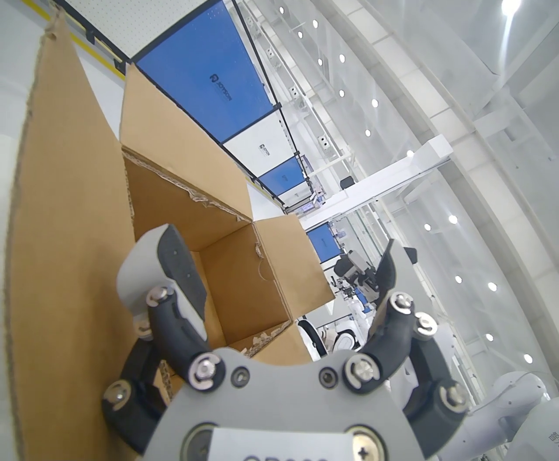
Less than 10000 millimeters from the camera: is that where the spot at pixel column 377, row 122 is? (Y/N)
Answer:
Y.
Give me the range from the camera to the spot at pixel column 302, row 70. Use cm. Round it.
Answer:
692 centimeters from the camera.
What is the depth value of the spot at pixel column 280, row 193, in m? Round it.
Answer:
It's 5.04 meters away.
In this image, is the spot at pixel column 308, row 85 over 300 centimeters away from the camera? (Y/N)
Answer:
Y.
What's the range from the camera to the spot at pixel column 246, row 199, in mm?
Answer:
481 millimeters or so.
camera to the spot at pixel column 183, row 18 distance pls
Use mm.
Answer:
1567 millimeters or so.
